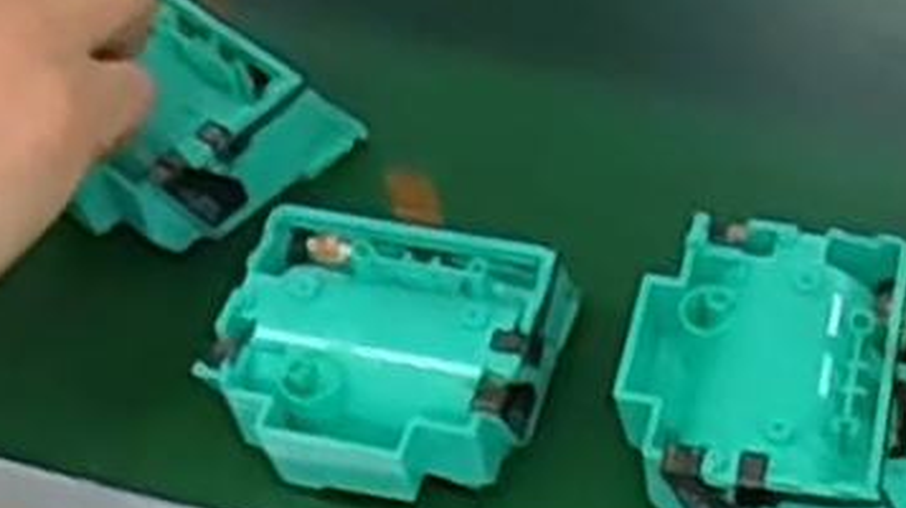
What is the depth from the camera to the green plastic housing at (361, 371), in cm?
43.3
